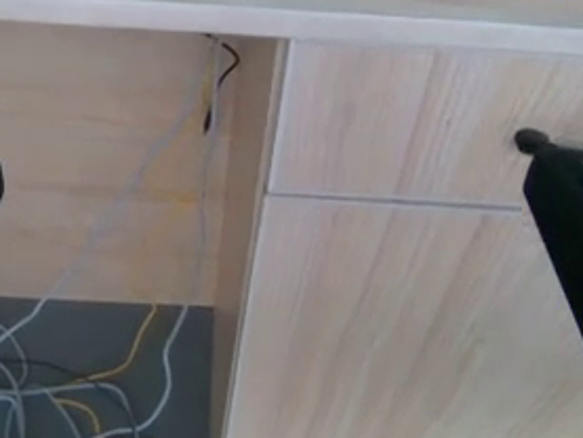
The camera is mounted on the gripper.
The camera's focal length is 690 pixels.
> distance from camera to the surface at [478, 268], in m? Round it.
about 0.56 m
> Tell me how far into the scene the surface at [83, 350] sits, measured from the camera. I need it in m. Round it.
about 1.22 m
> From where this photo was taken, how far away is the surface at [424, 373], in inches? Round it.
about 26 in
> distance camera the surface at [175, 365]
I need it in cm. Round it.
about 122 cm
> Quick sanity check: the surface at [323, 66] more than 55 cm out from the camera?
no
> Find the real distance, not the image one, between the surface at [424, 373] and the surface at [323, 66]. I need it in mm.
about 361 mm
